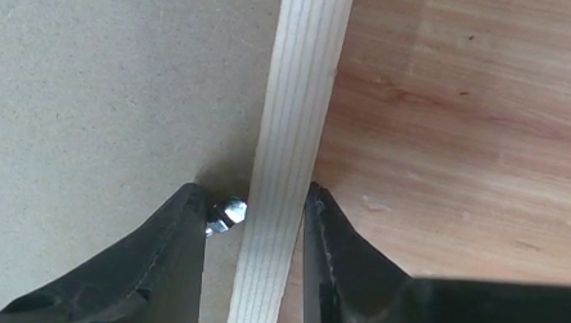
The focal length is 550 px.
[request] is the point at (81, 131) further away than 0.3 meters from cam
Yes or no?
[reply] No
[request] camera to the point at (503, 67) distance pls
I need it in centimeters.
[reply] 12.8 centimeters
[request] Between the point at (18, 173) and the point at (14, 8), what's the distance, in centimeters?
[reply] 5.6 centimeters
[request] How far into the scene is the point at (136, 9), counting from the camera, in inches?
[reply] 5.1 inches
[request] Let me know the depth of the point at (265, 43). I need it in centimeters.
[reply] 12.8 centimeters
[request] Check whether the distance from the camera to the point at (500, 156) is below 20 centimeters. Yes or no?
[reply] Yes
